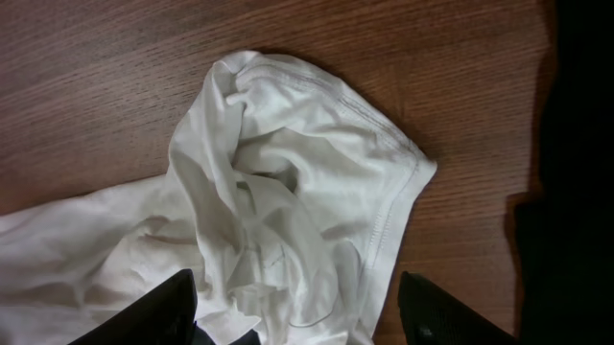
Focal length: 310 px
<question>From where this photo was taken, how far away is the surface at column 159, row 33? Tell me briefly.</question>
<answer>Roughly 18 centimeters.</answer>
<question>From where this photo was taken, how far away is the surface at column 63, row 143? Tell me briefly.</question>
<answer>Roughly 23 centimeters.</answer>
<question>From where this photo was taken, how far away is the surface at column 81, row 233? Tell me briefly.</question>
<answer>Roughly 25 centimeters.</answer>
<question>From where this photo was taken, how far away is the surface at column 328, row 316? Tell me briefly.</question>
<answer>Roughly 19 centimeters.</answer>
